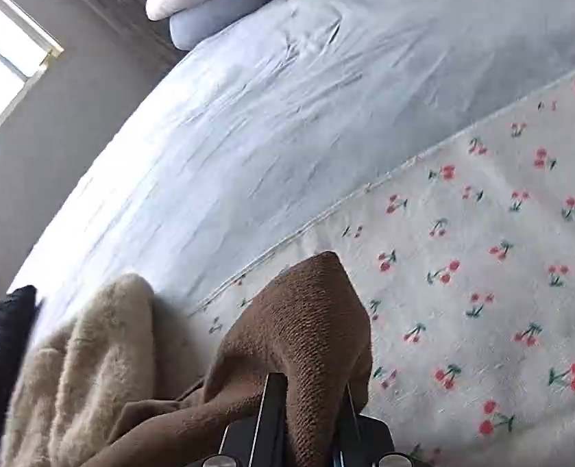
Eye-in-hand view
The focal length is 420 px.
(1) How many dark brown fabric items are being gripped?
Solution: Just one
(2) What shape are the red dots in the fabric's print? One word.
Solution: Round
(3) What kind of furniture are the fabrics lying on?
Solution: Apparently a bed
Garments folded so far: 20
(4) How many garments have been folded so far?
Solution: 20 garments
(5) Does the camera see the point at column 550, row 463 from a shorter distance than the spot at column 96, row 375?
Solution: Yep
(6) whats closer to the camera the point at column 451, row 274 or the spot at column 308, row 314
Solution: The spot at column 308, row 314.
